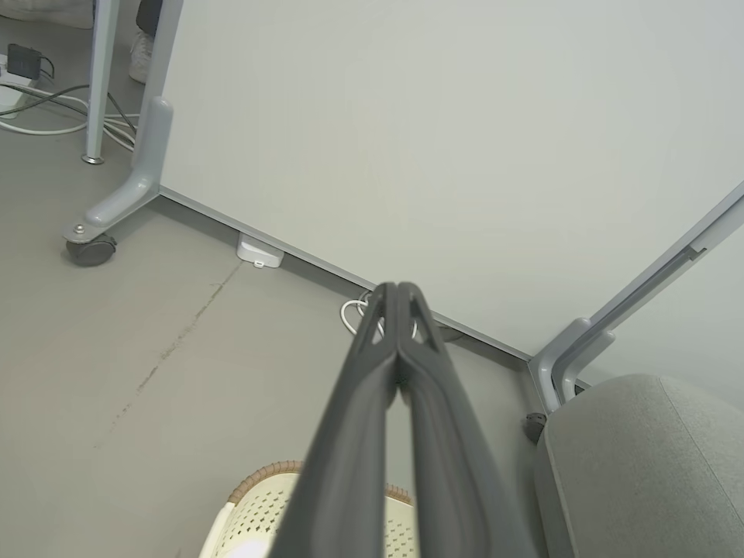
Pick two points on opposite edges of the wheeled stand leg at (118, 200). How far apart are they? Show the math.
Physical size ≈ 28.2 cm
Edges: (77, 262), (171, 122)
Size in pixels = √((171 − 77)² + (262 − 122)²) = 169 px
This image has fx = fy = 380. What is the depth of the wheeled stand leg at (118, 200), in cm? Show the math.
Distance from the camera = focal length × physical size ÷ size in pixels = 380 × 28.2 ÷ 169 = 63.4 cm
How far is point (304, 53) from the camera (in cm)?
58.6
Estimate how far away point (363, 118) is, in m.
0.64
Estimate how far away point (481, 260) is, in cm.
79.0
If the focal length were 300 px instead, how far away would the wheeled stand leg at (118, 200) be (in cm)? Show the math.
Distance from the camera = focal length × physical size ÷ size in pixels = 300 × 28.2 ÷ 169 = 50.1 cm
